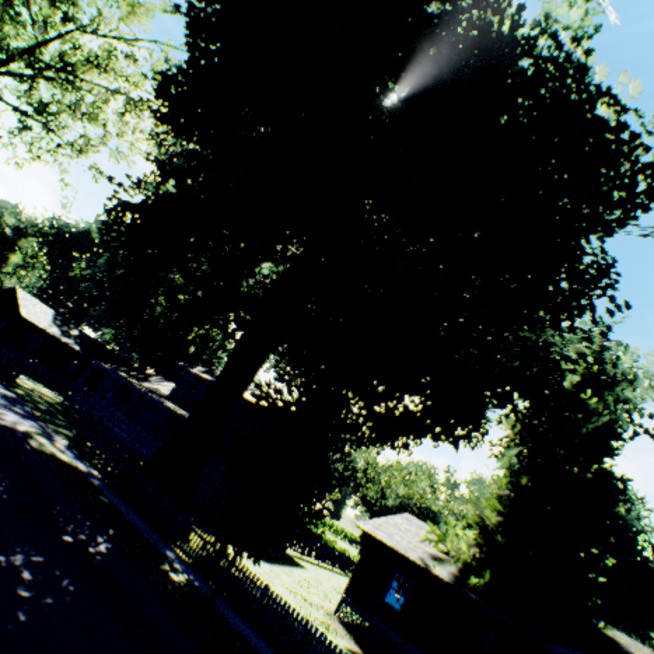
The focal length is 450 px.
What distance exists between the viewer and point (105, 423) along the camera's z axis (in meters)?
33.9

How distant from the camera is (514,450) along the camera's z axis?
23.7m

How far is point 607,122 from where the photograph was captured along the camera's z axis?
15.5 meters

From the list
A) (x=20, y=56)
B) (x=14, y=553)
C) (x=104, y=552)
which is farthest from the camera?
(x=20, y=56)

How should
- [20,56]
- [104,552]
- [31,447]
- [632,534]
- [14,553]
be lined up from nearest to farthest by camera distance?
1. [14,553]
2. [104,552]
3. [31,447]
4. [20,56]
5. [632,534]

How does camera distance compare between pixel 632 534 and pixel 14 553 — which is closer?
pixel 14 553

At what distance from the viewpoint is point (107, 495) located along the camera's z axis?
18.6 metres

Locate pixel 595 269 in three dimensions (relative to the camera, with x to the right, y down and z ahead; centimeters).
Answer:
(890, -189, 1534)

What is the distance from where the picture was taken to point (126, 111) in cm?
2849

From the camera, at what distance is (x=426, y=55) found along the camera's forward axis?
1795 centimetres

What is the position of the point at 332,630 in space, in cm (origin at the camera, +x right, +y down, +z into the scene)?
(19, 1372, 2005)

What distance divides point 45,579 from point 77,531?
3966mm

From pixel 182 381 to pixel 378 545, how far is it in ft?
77.0

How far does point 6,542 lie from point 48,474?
7.68 metres

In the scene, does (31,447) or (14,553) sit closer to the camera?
(14,553)

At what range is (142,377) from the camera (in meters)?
45.5

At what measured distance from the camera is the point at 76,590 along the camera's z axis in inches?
392

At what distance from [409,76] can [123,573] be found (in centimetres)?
1778

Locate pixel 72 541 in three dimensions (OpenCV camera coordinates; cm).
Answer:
(-726, 609, 1234)

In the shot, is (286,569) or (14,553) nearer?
(14,553)

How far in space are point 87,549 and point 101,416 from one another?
24.7 metres

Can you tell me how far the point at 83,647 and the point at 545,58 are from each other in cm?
2301

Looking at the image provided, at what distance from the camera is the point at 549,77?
47.3 feet
